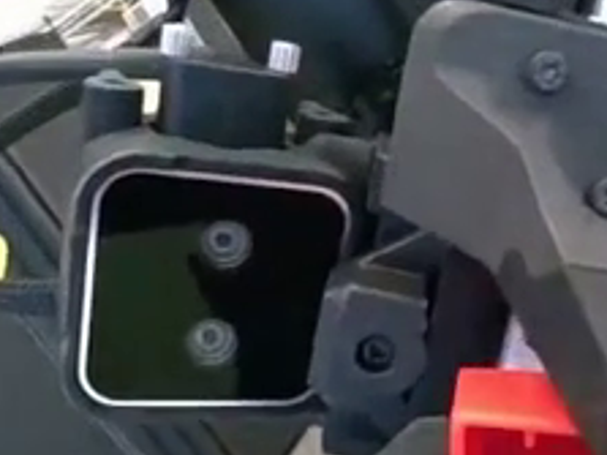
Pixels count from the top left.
> quick q: the spot at pixel x=336, y=273 farther from cam than the spot at pixel x=543, y=341? Return a boolean.
True
> How far off is the spot at pixel x=151, y=453 from whoever took this picture? Answer in a sentence.
I'd say 59.5 centimeters.
> Please tell me the depth of the spot at pixel x=374, y=377 as seen from the camera. Answer in a sentence.
That's 15.7 centimeters.
